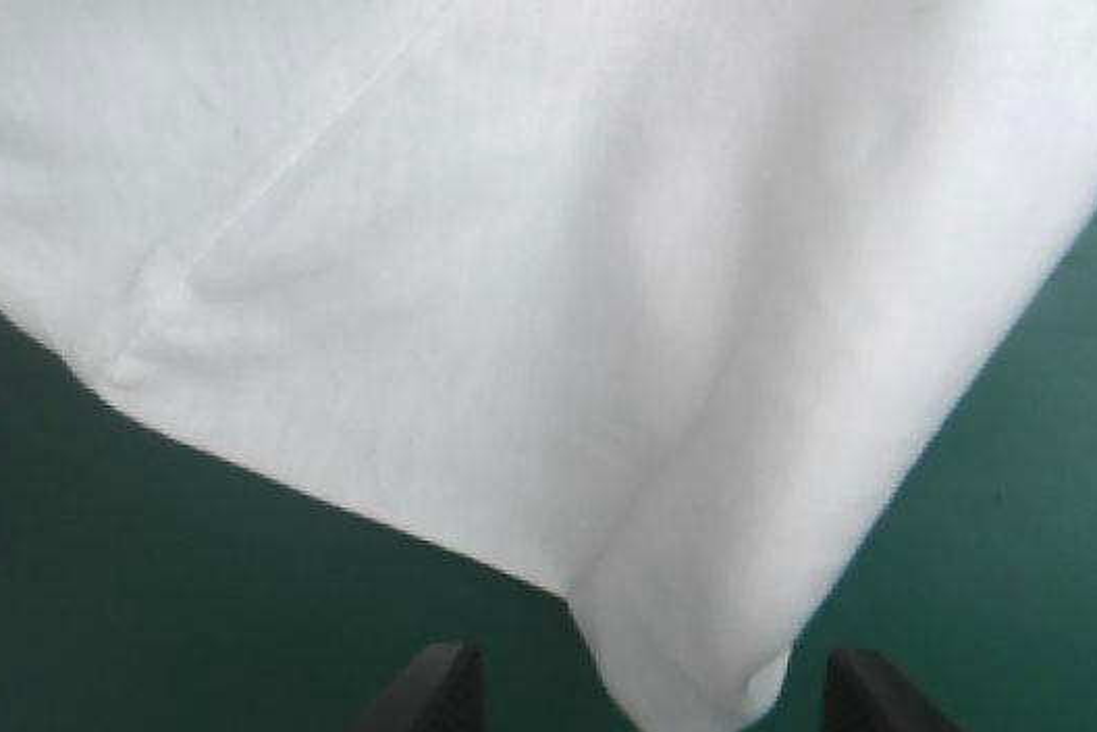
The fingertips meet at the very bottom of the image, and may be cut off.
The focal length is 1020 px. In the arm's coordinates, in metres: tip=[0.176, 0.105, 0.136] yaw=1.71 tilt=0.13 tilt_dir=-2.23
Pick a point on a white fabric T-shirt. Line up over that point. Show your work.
White fabric T-shirt: pixel (584, 327)
Where the gripper would land: (671, 599)
Offset right in the image ≈ -0.016 m
Offset up in the image ≈ 0.040 m
Image right, in the arm's axes = (cos(yaw), sin(yaw)) = (cos(1.71), sin(1.71)) = (-0.139, 0.990)
Image up, in the arm's axes = (-sin(yaw), cos(yaw)) = (-0.990, -0.139)
Move = offset right · image right + offset up · image up = -0.016 · (-0.139, 0.990) + 0.040 · (-0.990, -0.139) = (-0.037, -0.021) m
Target = tip + move = (0.176, 0.105) + (-0.037, -0.021) = (0.139, 0.084) m
Distance to move = √((-0.037)² + (-0.021)²) = 0.043 m
Lined up to begin with (within 0.02 m)? 0.043 ≥ 0.02, so no
